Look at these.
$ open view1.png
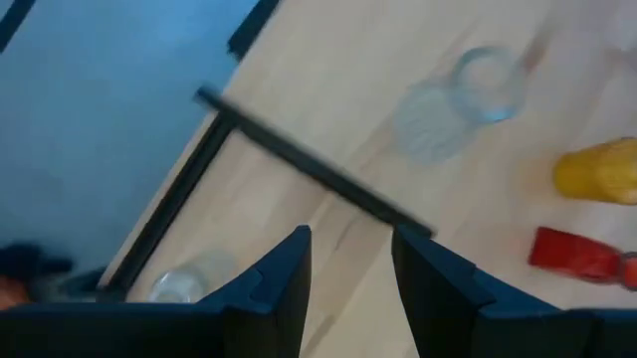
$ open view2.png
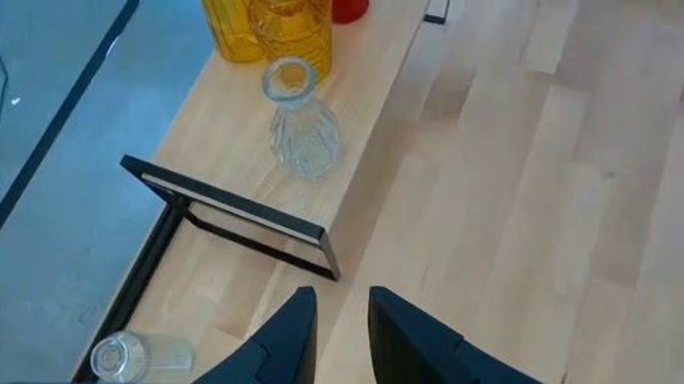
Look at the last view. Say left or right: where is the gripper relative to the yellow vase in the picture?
Right

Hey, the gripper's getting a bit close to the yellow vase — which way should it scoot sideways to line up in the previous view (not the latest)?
Right

